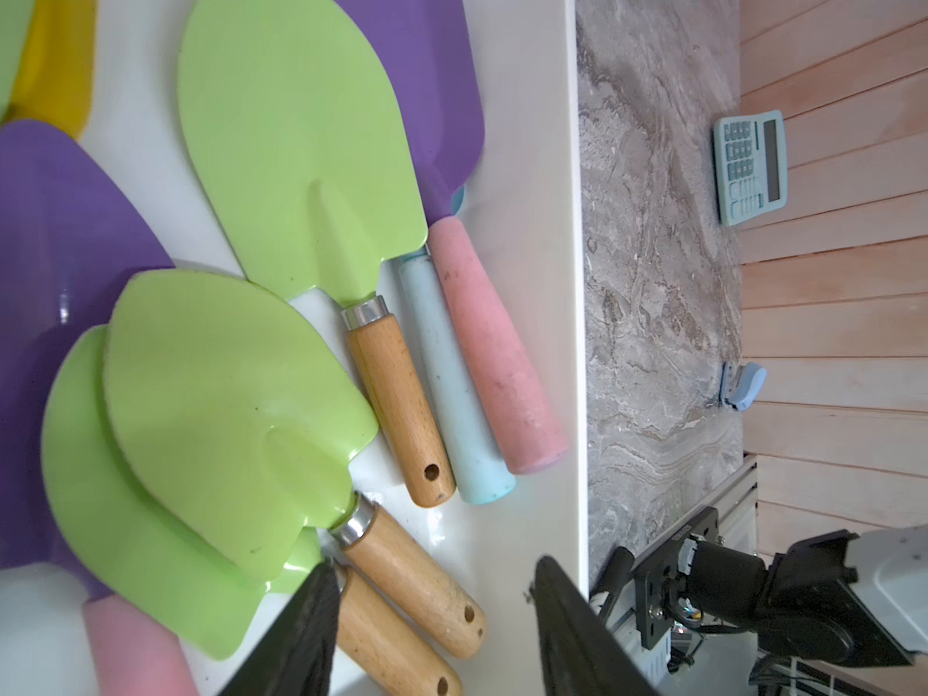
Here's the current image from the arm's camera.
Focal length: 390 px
Input: The wooden handle at (385, 368), relative to the gripper: left side or right side?
Output: left
Input: How far is the fingertip position from the purple shovel at (417, 32) in cm?
Output: 19.1 cm
Input: wrist view, how much up or down to line the jaws with the wooden handle at (385, 368) in cm?
Output: 1.4 cm up
